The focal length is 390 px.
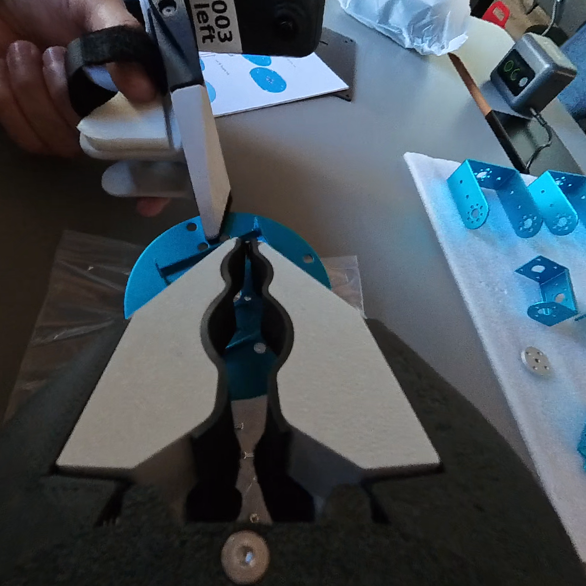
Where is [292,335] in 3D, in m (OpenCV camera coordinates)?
(-0.001, 0.010, 0.092)

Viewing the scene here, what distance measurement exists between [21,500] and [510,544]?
0.07 metres

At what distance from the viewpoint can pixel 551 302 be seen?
0.977ft

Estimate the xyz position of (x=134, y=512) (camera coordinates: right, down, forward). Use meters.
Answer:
(-0.024, 0.032, 0.056)

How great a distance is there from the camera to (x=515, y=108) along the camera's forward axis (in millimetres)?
518

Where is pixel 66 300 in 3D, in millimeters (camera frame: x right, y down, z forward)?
(-119, 4, 191)

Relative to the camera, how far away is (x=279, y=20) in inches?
9.10

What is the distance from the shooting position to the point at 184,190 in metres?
0.19

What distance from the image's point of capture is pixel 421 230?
1.080ft

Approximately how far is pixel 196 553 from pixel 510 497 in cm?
4.7

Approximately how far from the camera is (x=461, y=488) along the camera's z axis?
6.5cm

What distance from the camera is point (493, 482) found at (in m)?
0.07

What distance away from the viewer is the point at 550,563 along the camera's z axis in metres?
0.06

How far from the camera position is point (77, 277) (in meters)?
0.20
